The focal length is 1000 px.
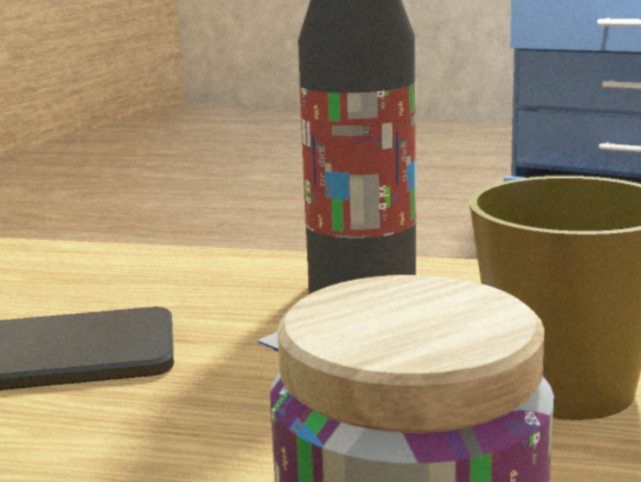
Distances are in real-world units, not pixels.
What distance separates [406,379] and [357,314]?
37mm

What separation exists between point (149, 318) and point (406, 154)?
0.510 ft

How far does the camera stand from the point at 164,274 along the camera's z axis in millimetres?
589

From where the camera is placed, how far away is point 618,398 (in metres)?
0.410

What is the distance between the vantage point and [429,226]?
275.1 cm

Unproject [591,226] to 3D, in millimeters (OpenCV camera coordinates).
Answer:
(119, -6, 446)

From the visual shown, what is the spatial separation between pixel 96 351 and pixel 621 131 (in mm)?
1849

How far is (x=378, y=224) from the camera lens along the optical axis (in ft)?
1.685

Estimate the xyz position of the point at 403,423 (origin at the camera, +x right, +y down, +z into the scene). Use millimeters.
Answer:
(19, 41, 226)

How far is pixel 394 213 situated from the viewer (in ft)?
1.692

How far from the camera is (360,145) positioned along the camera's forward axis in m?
0.499

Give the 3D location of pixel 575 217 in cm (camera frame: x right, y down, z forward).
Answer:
(11.3, -1.0, 44.8)

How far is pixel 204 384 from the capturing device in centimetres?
45.0

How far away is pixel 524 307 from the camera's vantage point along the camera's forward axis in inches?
10.15

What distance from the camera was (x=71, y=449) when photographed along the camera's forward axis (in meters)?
0.398
